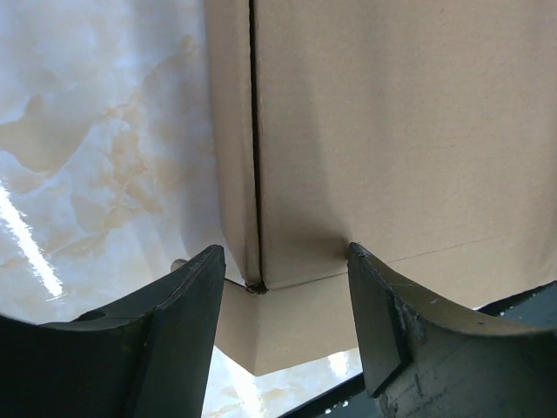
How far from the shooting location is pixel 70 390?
0.050m

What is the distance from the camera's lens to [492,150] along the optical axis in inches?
6.78

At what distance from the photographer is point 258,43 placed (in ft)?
0.372

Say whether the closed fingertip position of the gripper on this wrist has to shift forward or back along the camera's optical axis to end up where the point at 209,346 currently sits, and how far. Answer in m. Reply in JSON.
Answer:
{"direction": "back", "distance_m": 0.029}

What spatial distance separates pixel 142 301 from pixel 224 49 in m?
0.099

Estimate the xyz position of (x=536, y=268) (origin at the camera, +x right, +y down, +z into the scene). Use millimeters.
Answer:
(169, 39, 224)

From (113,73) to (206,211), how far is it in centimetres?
8.1

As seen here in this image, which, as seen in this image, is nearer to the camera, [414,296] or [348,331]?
[414,296]

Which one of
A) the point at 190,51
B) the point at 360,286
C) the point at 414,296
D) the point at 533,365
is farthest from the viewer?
the point at 190,51

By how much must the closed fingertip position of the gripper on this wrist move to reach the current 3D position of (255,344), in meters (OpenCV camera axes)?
(-0.014, 0.043, 0.008)

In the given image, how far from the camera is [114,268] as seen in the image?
0.181 m

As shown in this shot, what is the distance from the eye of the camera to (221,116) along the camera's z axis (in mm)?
157

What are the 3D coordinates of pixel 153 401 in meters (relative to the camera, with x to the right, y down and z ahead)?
(-0.029, 0.042, 0.075)

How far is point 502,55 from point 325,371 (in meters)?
0.242

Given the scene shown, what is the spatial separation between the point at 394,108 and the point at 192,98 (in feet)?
0.317

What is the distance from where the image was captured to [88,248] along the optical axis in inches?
6.81

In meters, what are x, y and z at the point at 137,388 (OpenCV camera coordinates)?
(-0.028, 0.035, 0.066)

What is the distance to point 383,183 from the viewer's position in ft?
0.496

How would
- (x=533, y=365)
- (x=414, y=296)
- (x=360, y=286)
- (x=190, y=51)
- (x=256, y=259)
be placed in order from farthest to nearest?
(x=190, y=51)
(x=256, y=259)
(x=360, y=286)
(x=414, y=296)
(x=533, y=365)

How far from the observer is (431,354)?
0.204 ft

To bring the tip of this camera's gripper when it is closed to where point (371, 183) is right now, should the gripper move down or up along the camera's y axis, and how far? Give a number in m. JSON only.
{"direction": "up", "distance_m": 0.031}

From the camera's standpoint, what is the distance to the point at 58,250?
0.552 ft

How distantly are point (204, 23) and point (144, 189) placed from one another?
0.282 ft

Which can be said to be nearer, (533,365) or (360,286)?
(533,365)

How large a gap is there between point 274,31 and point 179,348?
0.102m

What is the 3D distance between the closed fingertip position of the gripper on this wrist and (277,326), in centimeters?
3.6
